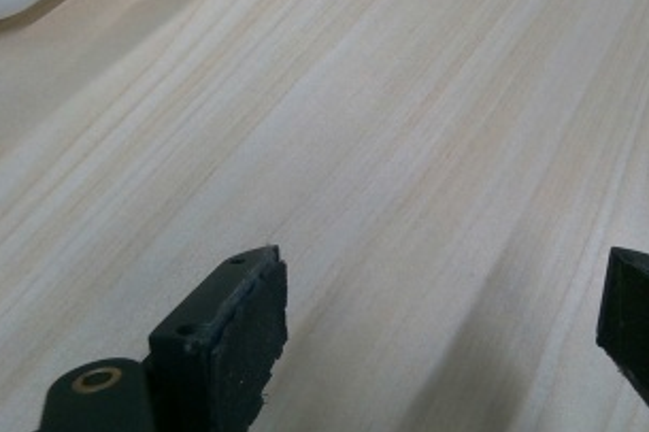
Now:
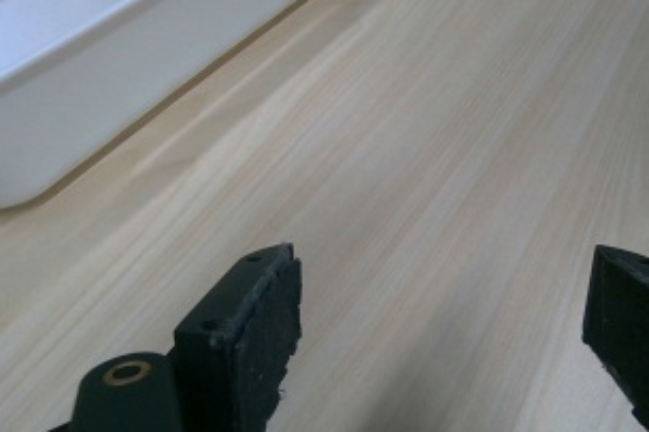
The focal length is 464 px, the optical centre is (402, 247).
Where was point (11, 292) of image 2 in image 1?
[3, 121]
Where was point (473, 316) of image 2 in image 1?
[526, 166]
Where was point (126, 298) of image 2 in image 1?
[139, 133]
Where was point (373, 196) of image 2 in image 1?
[412, 38]
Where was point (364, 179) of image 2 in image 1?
[402, 19]
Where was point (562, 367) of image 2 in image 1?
[621, 221]
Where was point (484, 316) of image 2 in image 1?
[537, 167]
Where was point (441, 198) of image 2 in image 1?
[487, 44]
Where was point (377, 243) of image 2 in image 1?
[419, 87]
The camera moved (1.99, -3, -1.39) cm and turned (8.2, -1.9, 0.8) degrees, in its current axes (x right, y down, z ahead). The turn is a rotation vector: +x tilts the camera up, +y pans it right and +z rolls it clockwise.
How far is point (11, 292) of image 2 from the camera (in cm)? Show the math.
Match in image 1: (3, 121)
Lens distortion: small
Corrected for the turn = (3, 121) rotated by (-8.2, 1.9, -0.8) degrees = (38, 198)
Parallax in y = 198 - 292 = -94 px
Pixels from centre = 198 - 247 = -49 px
Depth = (focal length · move down - pixels from centre · move ahead) / parallax = (464 · (-3) - (-49) · (-1.39)) / (-94) = (-1392 - 68.11) / (-94) = -1460.11 / (-94) = 15.5 cm
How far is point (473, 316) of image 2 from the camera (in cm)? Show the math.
Match in image 1: (526, 166)
Lens distortion: small
Corrected for the turn = (526, 166) rotated by (-8.2, 1.9, -0.8) degrees = (540, 231)
Parallax in y = 231 - 316 = -85 px
Pixels from centre = 231 - 247 = -16 px
Depth = (focal length · move down - pixels from centre · move ahead) / parallax = (464 · (-3) - (-16) · (-1.39)) / (-85) = (-1392 - 22.24) / (-85) = -1414.24 / (-85) = 16.6 cm
